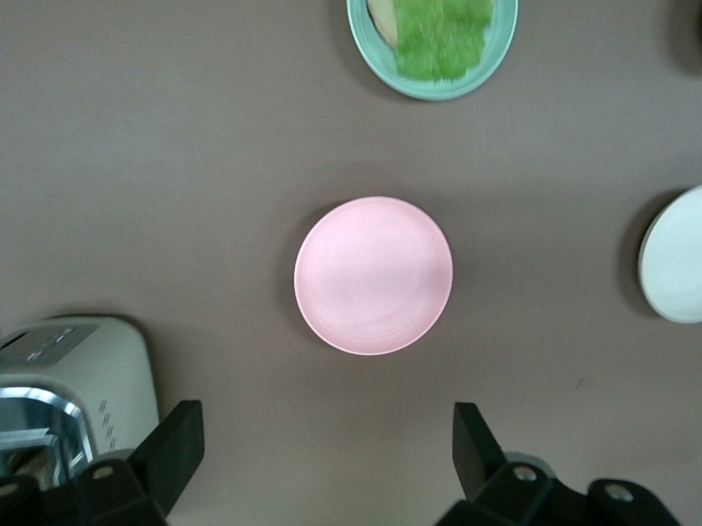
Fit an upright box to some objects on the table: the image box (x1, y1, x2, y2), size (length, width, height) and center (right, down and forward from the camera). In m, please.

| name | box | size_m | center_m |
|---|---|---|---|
| pink plate | [294, 196, 452, 355] | [0.195, 0.192, 0.019] | [0.029, 0.018, 0.534] |

